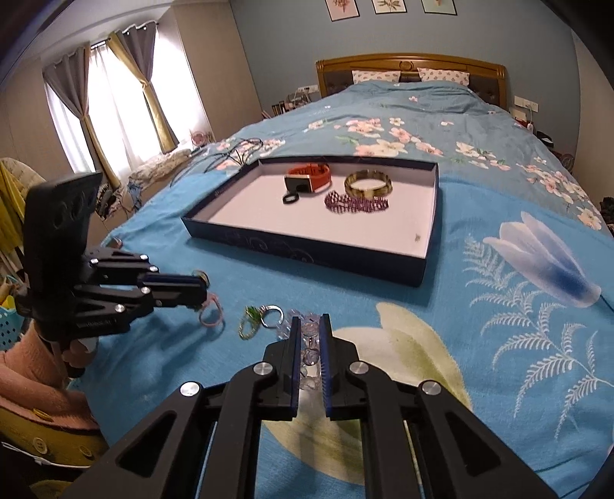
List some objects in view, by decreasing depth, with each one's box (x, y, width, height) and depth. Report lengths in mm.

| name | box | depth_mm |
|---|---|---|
| pillow | [352, 70, 49, 14] | 1553 |
| shallow box | [183, 156, 255, 130] | 314 |
| black ring | [282, 192, 17, 12] | 308 |
| orange wristwatch | [283, 164, 48, 40] | 290 |
| gold bangle | [344, 170, 49, 28] | 267 |

